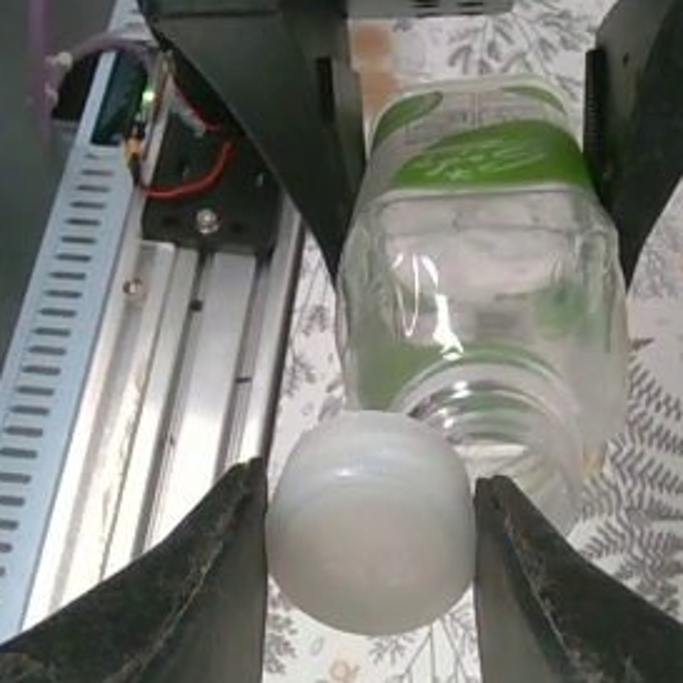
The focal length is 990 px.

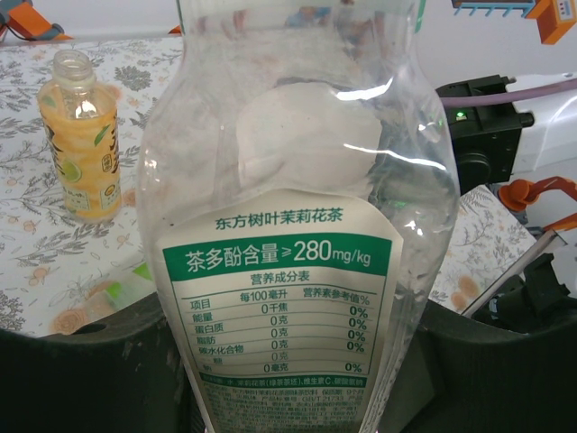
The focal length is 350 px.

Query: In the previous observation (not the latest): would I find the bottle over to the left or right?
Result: Right
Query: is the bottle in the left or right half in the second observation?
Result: Left
